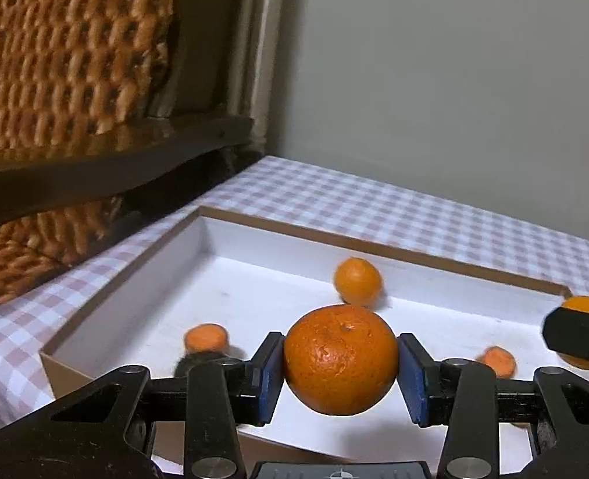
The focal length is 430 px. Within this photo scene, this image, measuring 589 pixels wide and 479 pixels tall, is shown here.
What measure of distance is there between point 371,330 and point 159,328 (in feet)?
0.661

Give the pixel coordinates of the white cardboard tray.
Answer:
(249, 284)

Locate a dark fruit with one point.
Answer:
(193, 361)

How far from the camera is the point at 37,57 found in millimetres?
624

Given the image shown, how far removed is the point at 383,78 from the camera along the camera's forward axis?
627 millimetres

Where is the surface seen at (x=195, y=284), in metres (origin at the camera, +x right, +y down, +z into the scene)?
(-0.081, 0.037, 0.346)

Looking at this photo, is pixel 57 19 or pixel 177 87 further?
pixel 57 19

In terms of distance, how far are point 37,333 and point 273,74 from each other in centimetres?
57.4

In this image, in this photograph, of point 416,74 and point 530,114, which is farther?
point 416,74

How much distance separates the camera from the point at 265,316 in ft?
1.044

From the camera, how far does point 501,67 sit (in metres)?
0.544

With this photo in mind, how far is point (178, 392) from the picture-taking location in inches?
3.79

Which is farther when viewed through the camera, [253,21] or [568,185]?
[253,21]

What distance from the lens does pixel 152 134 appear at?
19.28 inches

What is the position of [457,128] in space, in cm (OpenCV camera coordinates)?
(24.2, -16.8, 60.5)

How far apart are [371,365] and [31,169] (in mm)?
320

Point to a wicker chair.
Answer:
(28, 81)

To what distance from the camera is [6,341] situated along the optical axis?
249 millimetres

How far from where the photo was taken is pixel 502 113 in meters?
0.567

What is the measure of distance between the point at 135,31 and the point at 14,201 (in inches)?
13.99

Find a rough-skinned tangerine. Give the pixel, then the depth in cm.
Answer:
(341,360), 13.0 cm
